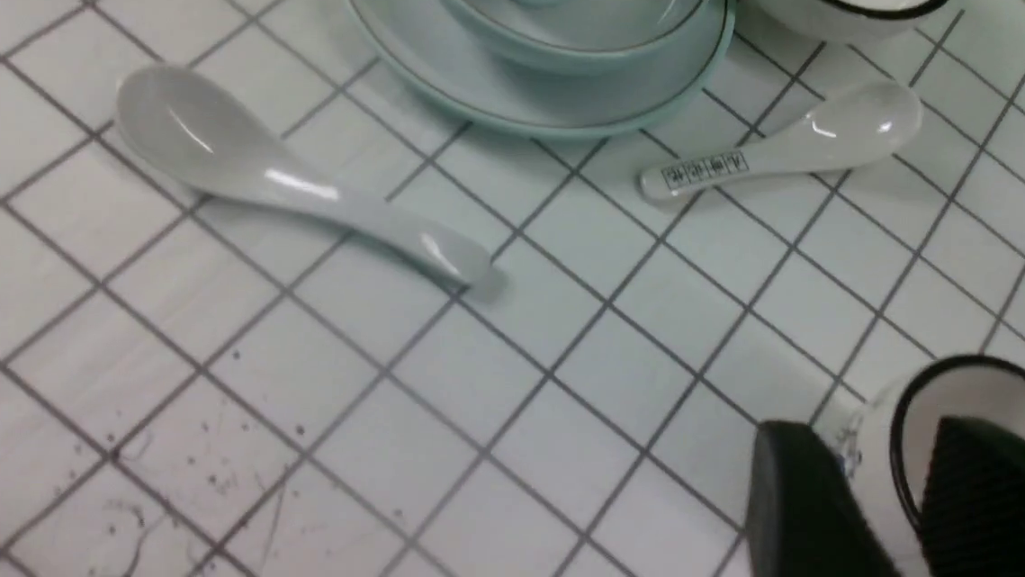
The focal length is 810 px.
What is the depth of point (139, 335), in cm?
28.4
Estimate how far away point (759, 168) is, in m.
0.362
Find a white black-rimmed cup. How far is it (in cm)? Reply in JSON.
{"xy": [972, 386], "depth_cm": 27.6}
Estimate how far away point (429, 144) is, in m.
0.337
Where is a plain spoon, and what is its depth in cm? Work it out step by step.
Pixel: (864, 123)
Edge pixels: (661, 200), (921, 103)
Apparent span = √((921 − 661)² + (200 − 103)²) = 278 px
Real span ≈ 12.7 cm
Distance from the camera = focal length × real span ÷ apparent span = 810 × 12.7 ÷ 278 = 37.0 cm
